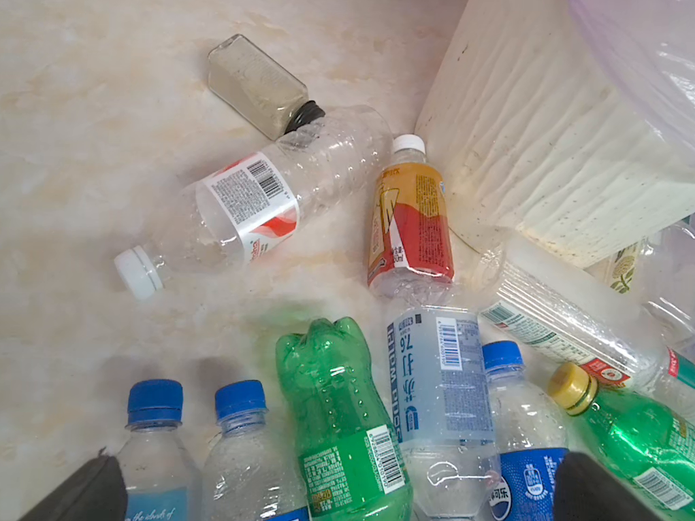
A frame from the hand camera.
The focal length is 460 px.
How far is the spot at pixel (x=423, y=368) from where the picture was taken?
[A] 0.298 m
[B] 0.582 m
[A]
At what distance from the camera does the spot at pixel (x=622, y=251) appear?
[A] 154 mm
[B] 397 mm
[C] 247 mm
[B]
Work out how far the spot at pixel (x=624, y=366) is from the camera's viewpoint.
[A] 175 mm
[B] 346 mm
[B]
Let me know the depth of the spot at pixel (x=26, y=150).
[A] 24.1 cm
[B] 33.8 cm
[B]
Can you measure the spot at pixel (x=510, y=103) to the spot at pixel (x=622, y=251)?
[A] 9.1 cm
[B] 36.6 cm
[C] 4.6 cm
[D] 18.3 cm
[D]
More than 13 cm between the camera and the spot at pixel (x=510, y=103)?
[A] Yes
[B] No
[A]
